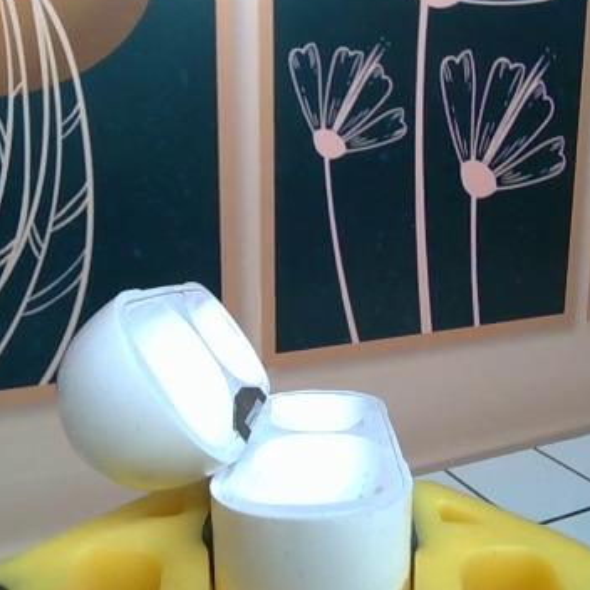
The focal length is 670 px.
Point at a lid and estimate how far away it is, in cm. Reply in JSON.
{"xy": [161, 386], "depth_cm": 7.4}
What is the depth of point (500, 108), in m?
0.58
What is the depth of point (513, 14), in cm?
56.8
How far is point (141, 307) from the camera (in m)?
0.08
